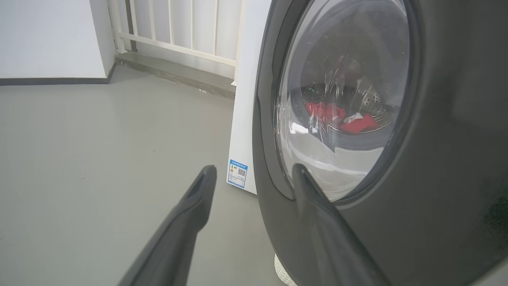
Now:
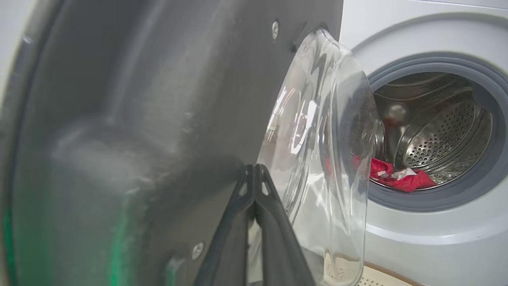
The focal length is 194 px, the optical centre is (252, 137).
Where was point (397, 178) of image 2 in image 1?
[348, 122]
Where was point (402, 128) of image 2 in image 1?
[358, 80]
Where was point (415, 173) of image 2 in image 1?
[362, 117]
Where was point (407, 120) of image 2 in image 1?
[361, 72]
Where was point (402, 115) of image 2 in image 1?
[357, 67]
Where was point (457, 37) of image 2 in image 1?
out of view
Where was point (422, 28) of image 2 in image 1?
out of view
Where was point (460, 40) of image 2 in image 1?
out of view
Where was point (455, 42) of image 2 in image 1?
out of view
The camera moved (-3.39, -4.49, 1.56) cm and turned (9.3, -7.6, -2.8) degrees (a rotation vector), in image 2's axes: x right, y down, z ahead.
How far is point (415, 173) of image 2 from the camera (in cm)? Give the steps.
Match in image 1: (362, 117)
Lens distortion: too large to triangulate
Depth: about 47.1 cm
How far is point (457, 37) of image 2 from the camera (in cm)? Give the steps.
Match in image 1: out of view, so can't triangulate
Depth: about 30.4 cm
